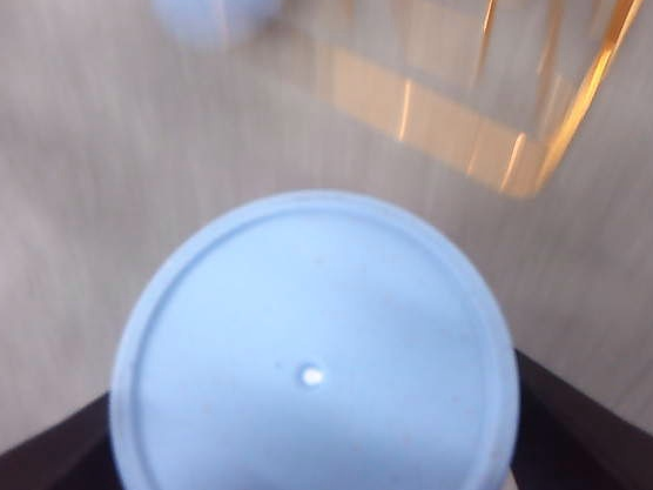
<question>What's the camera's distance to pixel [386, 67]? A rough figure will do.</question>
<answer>approximately 30 cm</answer>
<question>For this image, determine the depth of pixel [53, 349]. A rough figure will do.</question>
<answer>approximately 30 cm</answer>
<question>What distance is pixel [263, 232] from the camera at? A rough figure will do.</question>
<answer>approximately 8 cm</answer>
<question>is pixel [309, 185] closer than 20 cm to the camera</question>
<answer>no</answer>
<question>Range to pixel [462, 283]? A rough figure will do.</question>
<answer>approximately 8 cm</answer>
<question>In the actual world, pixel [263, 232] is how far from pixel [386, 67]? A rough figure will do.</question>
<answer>approximately 24 cm</answer>
